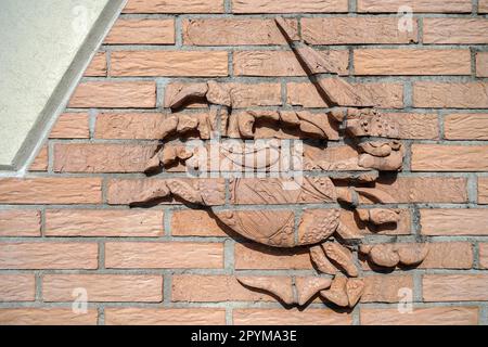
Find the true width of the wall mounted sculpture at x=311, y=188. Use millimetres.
about 568 millimetres
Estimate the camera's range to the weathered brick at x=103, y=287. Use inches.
about 52 inches
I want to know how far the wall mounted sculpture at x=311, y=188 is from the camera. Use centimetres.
about 130 centimetres
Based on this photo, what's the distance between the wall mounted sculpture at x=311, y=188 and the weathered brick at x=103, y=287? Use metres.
about 0.44 metres
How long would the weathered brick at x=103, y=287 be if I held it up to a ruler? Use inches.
about 9 inches
